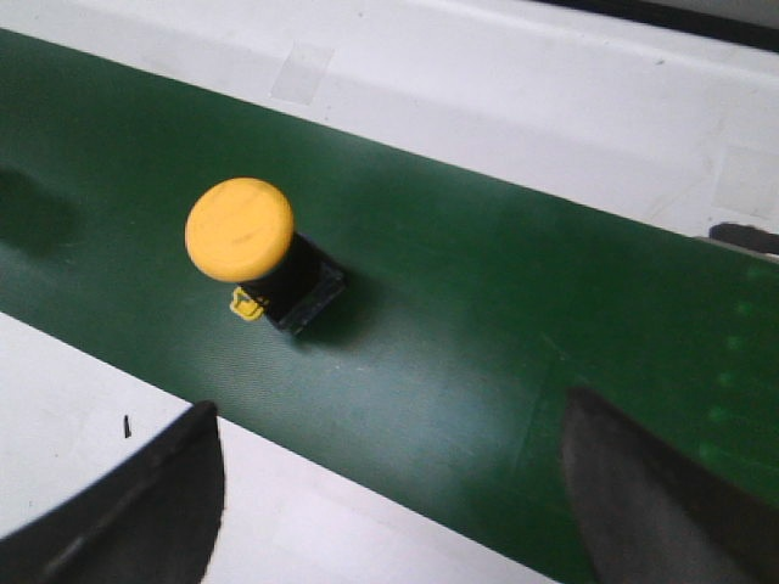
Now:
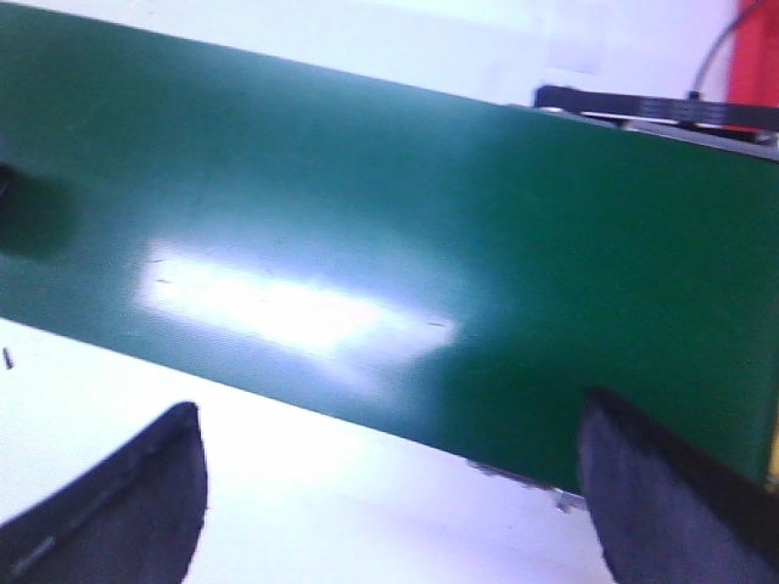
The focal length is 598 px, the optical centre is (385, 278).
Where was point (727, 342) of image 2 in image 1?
out of view
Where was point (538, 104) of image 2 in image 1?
[717, 239]
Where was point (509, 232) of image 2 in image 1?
[698, 369]
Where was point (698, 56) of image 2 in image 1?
out of view
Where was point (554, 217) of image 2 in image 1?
[750, 359]
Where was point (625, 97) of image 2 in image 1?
out of view
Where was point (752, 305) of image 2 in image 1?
out of view
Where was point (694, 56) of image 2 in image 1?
out of view
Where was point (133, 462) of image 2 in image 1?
on the gripper
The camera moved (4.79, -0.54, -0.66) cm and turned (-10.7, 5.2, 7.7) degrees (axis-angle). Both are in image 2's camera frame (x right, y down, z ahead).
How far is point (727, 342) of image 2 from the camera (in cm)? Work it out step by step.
In image 1: out of view, so can't triangulate
Depth: about 23.6 cm
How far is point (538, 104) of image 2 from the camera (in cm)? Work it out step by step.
In image 1: (717, 239)
Lens distortion: small
Corrected for the turn = (717, 239) rotated by (10.7, -5.2, -7.7) degrees = (644, 88)
Disparity in x = 644 - 538 = 106 px
Pixels from centre = 644 - 385 = 259 px
Depth = (focal length * move right - pixels from centre * move ahead) / disparity = (598 * 4.79 - 259 * (-0.66)) / 106 = (2864.42 - (-170.94)) / 106 = 3035.36 / 106 = 28.6 cm
